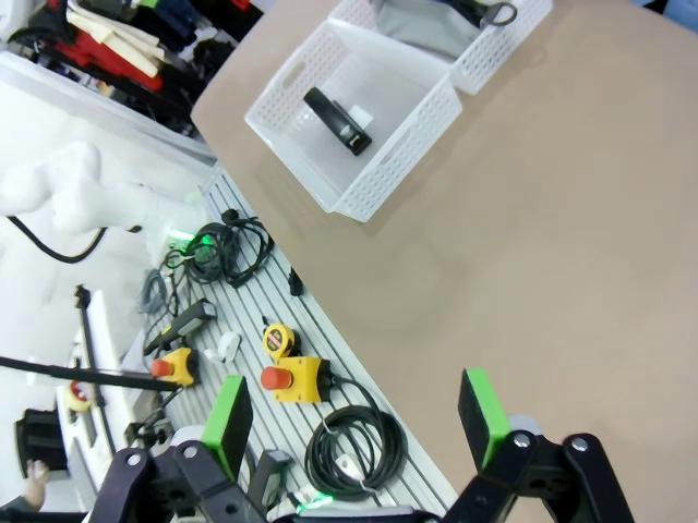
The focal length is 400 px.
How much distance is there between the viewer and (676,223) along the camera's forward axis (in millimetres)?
285

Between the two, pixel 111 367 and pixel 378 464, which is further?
pixel 111 367

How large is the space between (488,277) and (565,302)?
8.6 centimetres

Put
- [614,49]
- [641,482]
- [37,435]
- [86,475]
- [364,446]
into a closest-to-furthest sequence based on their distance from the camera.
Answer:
1. [641,482]
2. [614,49]
3. [364,446]
4. [86,475]
5. [37,435]

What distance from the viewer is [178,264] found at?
0.898 m

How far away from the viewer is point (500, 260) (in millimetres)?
390

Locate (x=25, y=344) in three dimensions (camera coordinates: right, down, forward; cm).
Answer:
(-159.6, 37.6, 146.2)

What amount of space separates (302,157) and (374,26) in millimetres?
265

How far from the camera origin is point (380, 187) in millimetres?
465

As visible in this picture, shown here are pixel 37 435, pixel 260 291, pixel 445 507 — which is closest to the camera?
pixel 445 507

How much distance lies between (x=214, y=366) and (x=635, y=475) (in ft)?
2.581

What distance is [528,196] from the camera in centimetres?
38.5

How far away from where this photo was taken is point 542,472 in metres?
0.085

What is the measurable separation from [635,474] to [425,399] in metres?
0.234

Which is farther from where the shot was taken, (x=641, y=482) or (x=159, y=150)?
(x=159, y=150)

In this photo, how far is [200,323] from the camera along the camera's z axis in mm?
843

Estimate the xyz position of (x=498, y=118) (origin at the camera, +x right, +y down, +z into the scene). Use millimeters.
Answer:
(177, -178, 423)

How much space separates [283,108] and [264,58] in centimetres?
26.0

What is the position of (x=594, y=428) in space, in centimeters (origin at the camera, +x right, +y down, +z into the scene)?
(22.4, 14.6, 29.3)

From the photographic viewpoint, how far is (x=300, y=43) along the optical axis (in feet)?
2.312

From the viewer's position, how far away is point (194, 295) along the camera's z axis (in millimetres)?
911

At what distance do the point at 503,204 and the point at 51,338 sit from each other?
2.081 metres

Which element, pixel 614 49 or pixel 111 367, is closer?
pixel 614 49
